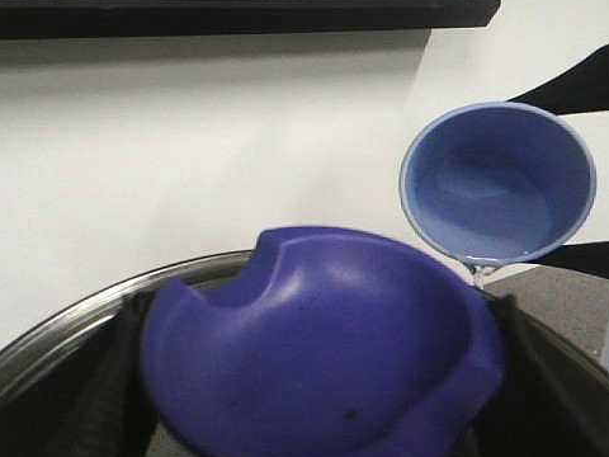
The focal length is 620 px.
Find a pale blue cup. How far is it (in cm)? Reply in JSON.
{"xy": [497, 175], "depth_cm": 33.2}
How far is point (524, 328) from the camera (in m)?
0.092
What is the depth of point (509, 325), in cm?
9.4
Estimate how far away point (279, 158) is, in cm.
51.3
